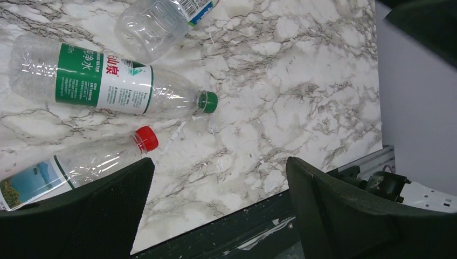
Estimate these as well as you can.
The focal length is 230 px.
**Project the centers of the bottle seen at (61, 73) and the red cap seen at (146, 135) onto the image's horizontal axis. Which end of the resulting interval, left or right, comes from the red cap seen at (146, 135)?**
Right

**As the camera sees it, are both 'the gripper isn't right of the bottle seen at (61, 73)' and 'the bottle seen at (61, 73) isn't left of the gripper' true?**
No

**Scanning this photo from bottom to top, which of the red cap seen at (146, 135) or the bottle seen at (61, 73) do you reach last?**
The bottle

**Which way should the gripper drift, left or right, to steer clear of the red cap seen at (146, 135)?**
Right

